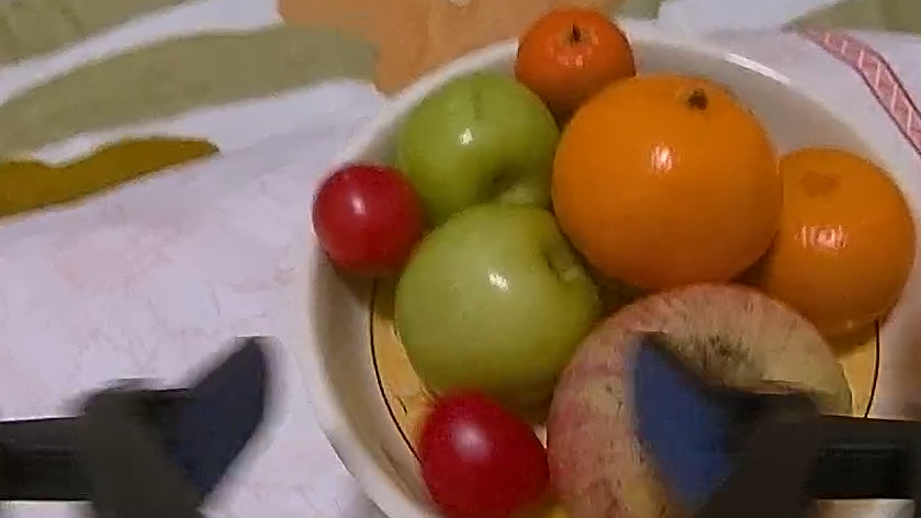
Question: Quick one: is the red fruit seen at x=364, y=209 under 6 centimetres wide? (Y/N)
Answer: Y

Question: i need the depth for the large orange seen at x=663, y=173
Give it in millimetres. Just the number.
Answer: 193

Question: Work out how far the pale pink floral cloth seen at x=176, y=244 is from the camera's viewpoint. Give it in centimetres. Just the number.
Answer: 27.8

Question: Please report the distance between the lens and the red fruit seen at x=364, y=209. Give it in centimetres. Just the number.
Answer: 22.4

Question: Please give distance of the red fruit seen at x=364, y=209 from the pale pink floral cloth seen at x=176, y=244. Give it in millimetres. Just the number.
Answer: 93

